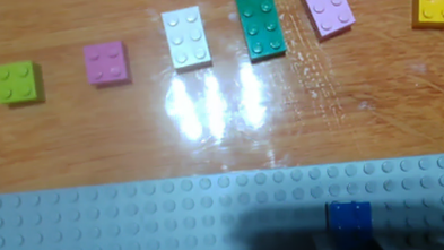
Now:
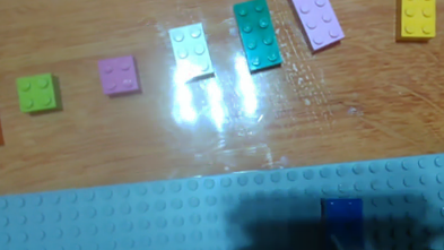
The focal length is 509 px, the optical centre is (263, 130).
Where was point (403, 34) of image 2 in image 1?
[421, 19]
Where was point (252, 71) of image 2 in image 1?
[253, 60]
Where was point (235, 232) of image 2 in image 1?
[234, 237]
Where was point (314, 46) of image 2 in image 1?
[322, 33]
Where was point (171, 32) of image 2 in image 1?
[164, 16]
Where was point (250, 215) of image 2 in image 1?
[250, 218]
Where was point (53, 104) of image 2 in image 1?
[34, 95]
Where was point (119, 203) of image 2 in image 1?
[105, 204]
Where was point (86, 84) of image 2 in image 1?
[71, 73]
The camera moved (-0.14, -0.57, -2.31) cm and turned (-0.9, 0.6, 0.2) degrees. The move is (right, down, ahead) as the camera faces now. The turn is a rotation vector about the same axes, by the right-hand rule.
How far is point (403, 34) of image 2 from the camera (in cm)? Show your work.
Match in image 1: (421, 19)
Lens distortion: small
With the camera's turn undone = (421, 19) rotated by (0.9, -0.6, -0.2) degrees = (415, 10)
Shift in y = 10 - 34 = -24 px
Pixels from centre = 10 - 130 = -120 px
Depth = (focal length * move down - pixels from centre * move ahead) / shift = (509 * (-0.57) - (-120) * (-2.31)) / (-24) = (-290.13 - 277.2) / (-24) = -567.33 / (-24) = 23.6 cm
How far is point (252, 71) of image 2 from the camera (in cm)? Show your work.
Match in image 1: (253, 60)
Lens distortion: small
With the camera's turn undone = (253, 60) rotated by (0.9, -0.6, -0.2) degrees = (247, 52)
Shift in y = 52 - 71 = -19 px
Pixels from centre = 52 - 130 = -78 px
Depth = (focal length * move down - pixels from centre * move ahead) / shift = (509 * (-0.57) - (-78) * (-2.31)) / (-19) = (-290.13 - 180.18) / (-19) = -470.31 / (-19) = 24.8 cm
